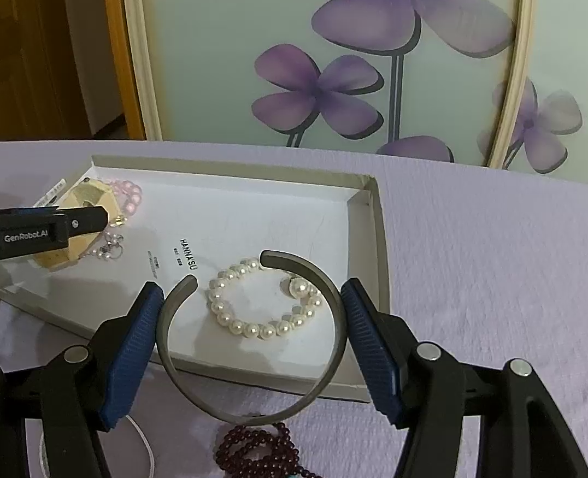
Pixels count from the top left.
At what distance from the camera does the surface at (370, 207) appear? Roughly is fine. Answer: 286mm
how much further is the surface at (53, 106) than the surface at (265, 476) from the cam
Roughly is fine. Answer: 1184mm
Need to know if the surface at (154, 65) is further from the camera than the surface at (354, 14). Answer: Yes
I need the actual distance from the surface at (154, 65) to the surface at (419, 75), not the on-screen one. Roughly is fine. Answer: 571mm
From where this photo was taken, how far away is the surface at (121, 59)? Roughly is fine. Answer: 592mm
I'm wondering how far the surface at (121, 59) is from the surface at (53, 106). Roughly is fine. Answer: 1164mm
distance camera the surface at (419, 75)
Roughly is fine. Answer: 592mm
